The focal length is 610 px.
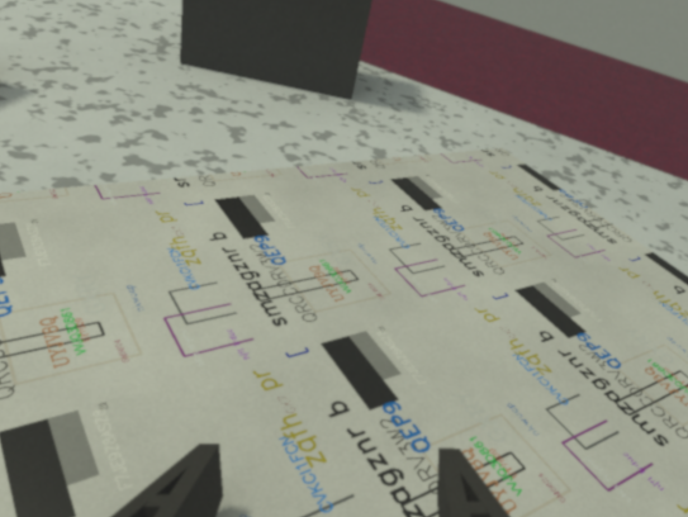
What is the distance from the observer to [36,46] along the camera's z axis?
0.272 meters

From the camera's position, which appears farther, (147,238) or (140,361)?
(147,238)

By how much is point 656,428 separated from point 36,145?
0.204m

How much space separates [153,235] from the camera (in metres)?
0.177

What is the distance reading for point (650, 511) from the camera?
130 millimetres

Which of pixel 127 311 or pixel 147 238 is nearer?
pixel 127 311

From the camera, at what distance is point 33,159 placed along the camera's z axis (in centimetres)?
19.8

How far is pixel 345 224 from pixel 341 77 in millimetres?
114

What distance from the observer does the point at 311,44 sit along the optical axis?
0.281m

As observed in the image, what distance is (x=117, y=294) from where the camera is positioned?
0.505 feet

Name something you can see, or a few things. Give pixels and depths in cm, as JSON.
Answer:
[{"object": "box", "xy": [278, 25], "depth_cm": 27.7}]

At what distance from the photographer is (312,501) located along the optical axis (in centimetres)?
11.7

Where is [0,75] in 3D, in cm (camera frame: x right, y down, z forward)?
(-13.2, -7.0, 24.2)

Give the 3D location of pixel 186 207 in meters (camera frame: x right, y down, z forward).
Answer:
(-0.049, -0.016, 0.192)

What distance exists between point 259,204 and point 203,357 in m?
0.072

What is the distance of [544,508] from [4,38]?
0.280 metres

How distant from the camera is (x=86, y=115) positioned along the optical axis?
0.751 feet
